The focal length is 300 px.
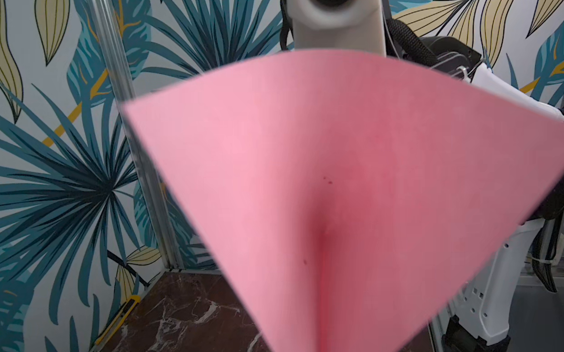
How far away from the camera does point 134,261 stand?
871 millimetres

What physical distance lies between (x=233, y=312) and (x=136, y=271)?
0.993 feet

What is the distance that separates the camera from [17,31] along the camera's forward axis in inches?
23.85

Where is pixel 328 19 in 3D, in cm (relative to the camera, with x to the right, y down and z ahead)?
(2.0, -6.1, 12.4)

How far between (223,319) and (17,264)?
1.313 ft

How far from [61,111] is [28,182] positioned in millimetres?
148

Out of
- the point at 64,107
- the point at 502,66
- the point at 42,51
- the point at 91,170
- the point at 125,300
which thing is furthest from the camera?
the point at 125,300

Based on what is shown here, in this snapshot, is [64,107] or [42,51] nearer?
[42,51]

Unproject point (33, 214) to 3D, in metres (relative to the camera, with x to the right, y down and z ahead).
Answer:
(-0.459, 0.067, 0.636)

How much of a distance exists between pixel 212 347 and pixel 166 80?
591 mm

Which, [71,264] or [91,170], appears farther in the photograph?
[91,170]

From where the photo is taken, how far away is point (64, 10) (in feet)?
2.246

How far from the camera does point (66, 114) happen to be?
2.277 ft

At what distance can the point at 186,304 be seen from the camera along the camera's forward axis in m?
0.809

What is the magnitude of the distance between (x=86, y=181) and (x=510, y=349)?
961 mm

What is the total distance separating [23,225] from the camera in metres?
0.620

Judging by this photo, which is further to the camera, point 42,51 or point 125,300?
point 125,300

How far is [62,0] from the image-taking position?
0.679 metres

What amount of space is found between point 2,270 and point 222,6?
615mm

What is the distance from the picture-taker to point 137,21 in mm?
752

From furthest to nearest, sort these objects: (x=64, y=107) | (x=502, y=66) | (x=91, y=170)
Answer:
(x=91, y=170)
(x=64, y=107)
(x=502, y=66)

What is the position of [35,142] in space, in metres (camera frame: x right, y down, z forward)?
(-0.457, -0.059, 0.638)

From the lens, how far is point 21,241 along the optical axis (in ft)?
2.018
